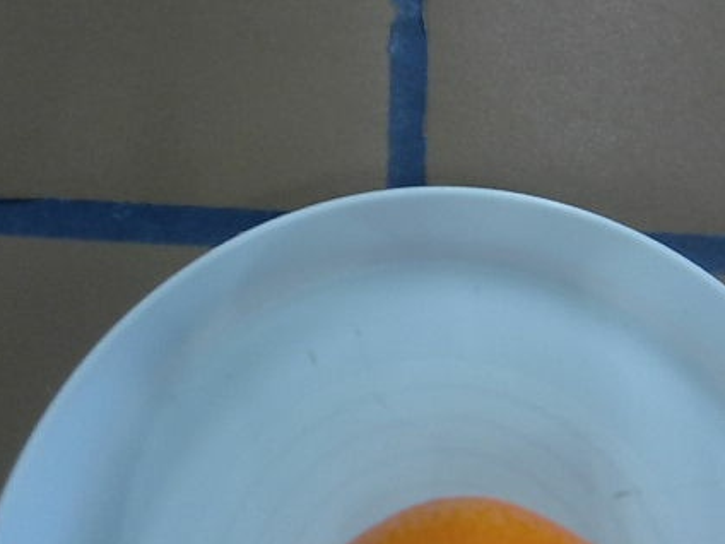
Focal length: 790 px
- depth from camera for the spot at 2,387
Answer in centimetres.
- That's 18.4 cm.
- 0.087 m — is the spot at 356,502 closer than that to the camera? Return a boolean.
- false
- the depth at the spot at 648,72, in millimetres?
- Close to 201 mm.
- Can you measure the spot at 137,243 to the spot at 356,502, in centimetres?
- approx 7.9 cm
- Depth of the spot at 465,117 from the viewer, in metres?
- Depth: 0.198 m.
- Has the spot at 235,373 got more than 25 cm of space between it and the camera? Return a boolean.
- false
